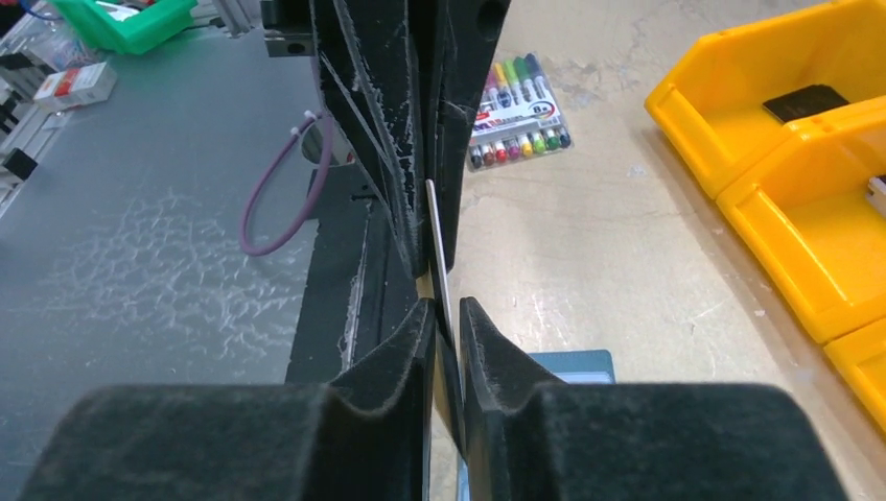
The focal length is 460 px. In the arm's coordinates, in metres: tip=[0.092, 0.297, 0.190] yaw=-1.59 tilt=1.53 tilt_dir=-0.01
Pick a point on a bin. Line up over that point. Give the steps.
Bin: at (810, 51)
Where the gripper would land: (446, 304)
Gap right in the picture ≈ 0.289 m
Gap up in the picture ≈ 0.287 m
Picture right, in the arm's axes = (cos(yaw), sin(yaw)) = (cos(-1.59), sin(-1.59)) = (-0.019, -1.000)
Picture up, in the arm's axes = (-sin(yaw), cos(yaw)) = (1.000, -0.019)
Move = gap right * picture right + gap up * picture up = 0.289 * (-0.019, -1.000) + 0.287 * (1.000, -0.019) = (0.282, -0.294) m
Goal = tip + move = (0.092, 0.297) + (0.282, -0.294) = (0.374, 0.003) m
Length of the move = sqrt(0.282^2 + (-0.294)^2) = 0.407 m
Lined up before the move (within 0.02 m)? 0.407 >= 0.02, so no
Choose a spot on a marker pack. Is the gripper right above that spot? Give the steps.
Marker pack: at (521, 130)
Where the gripper would land: (446, 304)
Gap right in the picture ≈ 0.043 m
Gap up in the picture ≈ 0.275 m
Picture right, in the arm's axes = (cos(yaw), sin(yaw)) = (cos(-1.59), sin(-1.59)) = (-0.019, -1.000)
Picture up, in the arm's axes = (-sin(yaw), cos(yaw)) = (1.000, -0.019)
Move = gap right * picture right + gap up * picture up = 0.043 * (-0.019, -1.000) + 0.275 * (1.000, -0.019) = (0.274, -0.048) m
Goal = tip + move = (0.092, 0.297) + (0.274, -0.048) = (0.366, 0.249) m
Length of the move = sqrt(0.274^2 + (-0.048)^2) = 0.278 m
Lined up (within 0.02 m)? 0.278 >= 0.02, so no
